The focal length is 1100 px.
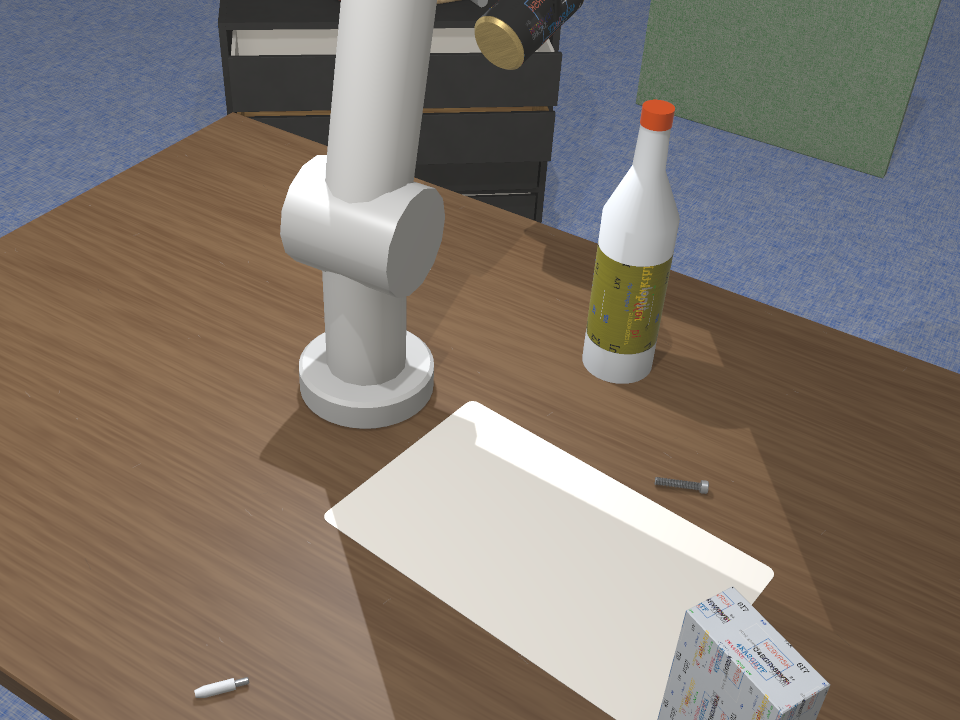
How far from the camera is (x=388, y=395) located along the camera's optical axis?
42.81 inches

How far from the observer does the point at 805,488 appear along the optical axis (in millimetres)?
1065

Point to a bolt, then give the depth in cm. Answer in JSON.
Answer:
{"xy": [684, 484], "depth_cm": 105.0}

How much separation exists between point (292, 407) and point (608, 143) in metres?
2.621

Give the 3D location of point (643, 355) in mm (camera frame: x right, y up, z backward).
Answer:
(171, 5, -1157)

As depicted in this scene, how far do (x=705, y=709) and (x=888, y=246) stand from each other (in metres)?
2.686

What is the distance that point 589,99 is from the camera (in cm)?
380.1

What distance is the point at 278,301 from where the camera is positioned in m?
1.258

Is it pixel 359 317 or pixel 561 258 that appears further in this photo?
pixel 561 258

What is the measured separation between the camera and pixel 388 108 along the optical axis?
937mm

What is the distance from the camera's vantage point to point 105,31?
4.042 m

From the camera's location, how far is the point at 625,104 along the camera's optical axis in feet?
12.417

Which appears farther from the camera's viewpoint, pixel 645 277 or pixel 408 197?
pixel 645 277

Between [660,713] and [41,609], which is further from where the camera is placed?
[41,609]

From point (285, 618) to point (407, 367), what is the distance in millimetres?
305

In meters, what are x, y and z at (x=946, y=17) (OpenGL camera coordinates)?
(1.929, 1.416, -4.565)

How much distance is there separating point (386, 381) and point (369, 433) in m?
0.055

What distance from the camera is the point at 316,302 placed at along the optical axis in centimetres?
126.0
